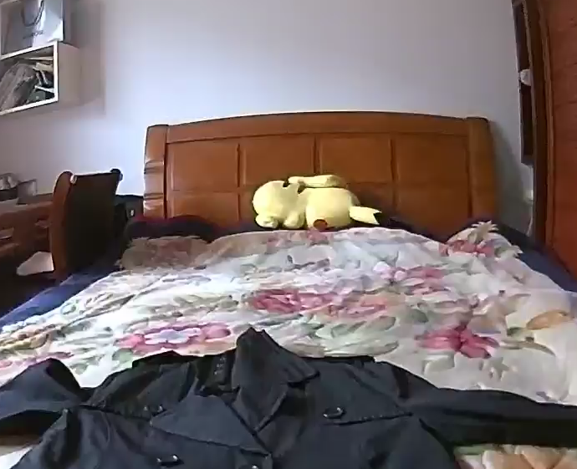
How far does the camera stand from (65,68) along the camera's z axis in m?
2.03

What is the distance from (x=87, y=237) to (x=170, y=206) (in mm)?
519

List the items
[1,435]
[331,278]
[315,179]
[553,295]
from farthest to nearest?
[315,179]
[331,278]
[553,295]
[1,435]

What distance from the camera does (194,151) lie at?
2082mm

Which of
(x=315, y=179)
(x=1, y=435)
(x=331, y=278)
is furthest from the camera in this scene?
(x=315, y=179)

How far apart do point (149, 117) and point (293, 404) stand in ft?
5.89

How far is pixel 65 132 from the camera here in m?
2.20

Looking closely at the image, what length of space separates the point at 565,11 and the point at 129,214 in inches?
69.84

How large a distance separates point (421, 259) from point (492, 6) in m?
1.19

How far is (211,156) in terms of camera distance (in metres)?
2.07

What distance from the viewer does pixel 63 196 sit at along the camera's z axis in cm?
142.1

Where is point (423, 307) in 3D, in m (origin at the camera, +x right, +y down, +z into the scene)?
(0.277, 0.141, 1.046)

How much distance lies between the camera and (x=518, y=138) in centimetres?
197.6

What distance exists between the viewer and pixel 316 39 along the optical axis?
203.5 centimetres

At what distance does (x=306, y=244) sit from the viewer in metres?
1.71

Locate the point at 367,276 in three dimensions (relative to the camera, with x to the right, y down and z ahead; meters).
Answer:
(0.213, 0.109, 1.407)

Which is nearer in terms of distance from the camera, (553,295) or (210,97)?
(553,295)

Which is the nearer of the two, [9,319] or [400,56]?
[9,319]

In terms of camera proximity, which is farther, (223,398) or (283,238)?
(283,238)

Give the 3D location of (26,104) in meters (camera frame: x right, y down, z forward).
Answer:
(-1.088, -0.609, 2.015)

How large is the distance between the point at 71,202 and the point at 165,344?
0.78 metres

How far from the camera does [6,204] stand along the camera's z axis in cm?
204.9

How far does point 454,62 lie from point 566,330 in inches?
58.98
